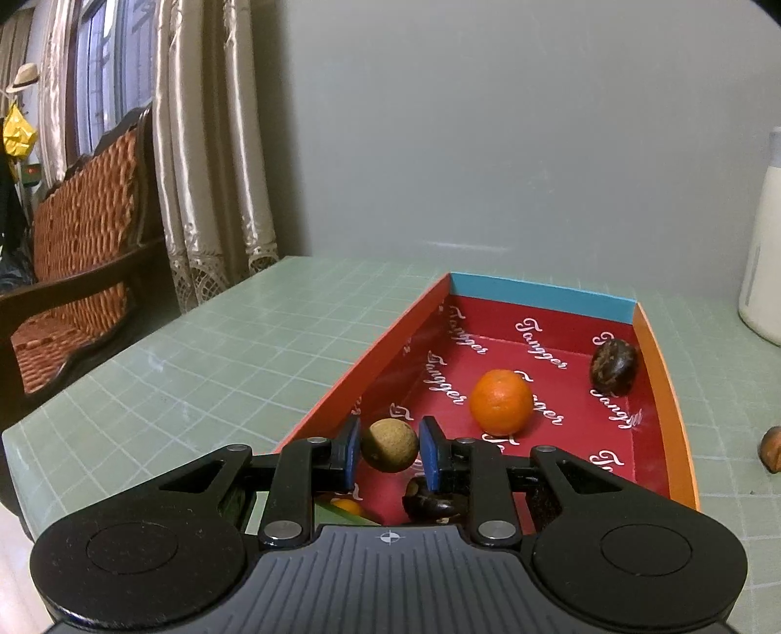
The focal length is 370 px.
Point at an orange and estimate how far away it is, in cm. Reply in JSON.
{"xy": [500, 399], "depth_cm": 19.8}
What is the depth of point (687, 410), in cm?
20.6
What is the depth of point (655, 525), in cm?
5.1
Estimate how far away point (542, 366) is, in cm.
27.2
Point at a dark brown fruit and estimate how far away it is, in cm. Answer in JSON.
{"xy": [616, 360], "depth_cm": 21.9}
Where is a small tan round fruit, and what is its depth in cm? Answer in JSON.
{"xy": [389, 443], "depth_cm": 12.9}
